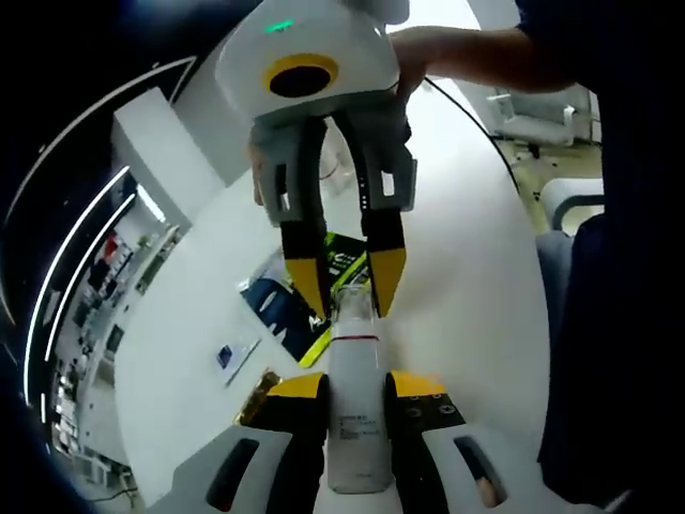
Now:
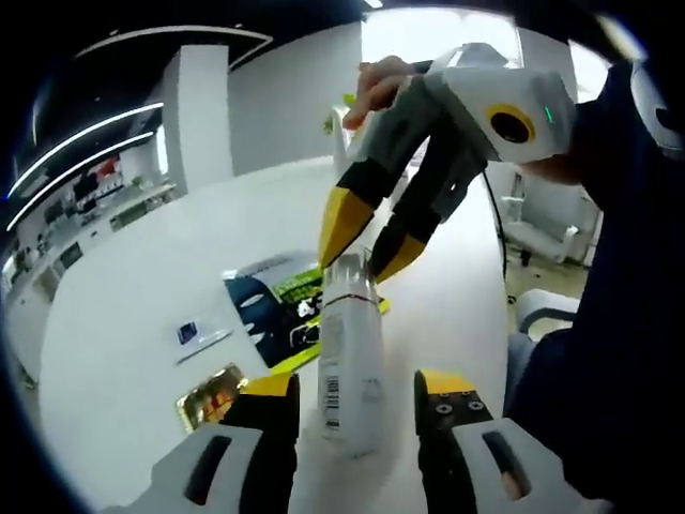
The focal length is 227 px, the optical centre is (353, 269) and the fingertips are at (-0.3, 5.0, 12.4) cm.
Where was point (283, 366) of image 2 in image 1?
[309, 356]
